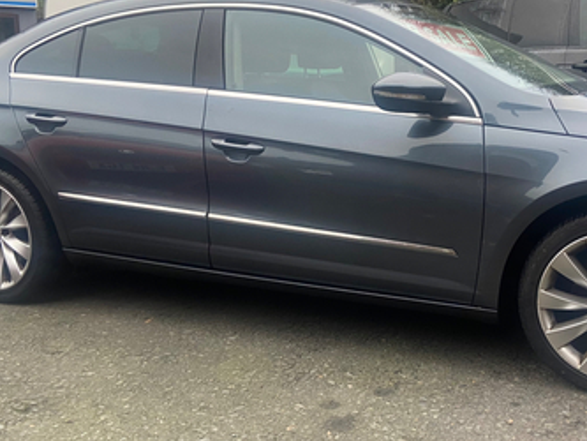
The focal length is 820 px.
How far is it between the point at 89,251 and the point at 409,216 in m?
1.71

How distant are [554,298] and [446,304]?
46 centimetres

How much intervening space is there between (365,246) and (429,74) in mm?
748

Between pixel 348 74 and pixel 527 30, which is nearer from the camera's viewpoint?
pixel 348 74

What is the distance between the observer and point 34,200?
422 cm

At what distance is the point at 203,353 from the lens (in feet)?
12.0

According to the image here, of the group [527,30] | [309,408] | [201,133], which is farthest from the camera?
[527,30]

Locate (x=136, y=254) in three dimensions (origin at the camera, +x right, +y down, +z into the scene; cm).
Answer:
(-74, 17, 404)

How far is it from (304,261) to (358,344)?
18.3 inches

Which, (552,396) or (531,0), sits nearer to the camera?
(552,396)

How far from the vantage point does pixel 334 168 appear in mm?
3424

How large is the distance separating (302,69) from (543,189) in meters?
1.22

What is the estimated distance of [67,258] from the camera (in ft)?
14.1

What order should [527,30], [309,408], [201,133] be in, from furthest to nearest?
[527,30] → [201,133] → [309,408]

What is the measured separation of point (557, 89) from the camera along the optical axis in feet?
11.2

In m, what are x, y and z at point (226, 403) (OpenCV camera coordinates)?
(-0.25, 0.69, 3.12)

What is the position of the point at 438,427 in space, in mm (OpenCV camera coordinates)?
(508, 729, 2851)

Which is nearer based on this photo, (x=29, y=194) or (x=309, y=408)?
(x=309, y=408)

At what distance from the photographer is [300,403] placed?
3.10 meters

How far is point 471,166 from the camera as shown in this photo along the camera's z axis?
10.4ft

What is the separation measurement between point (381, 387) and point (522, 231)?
820 mm

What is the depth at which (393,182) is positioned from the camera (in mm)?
3308

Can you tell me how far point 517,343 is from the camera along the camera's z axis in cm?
366
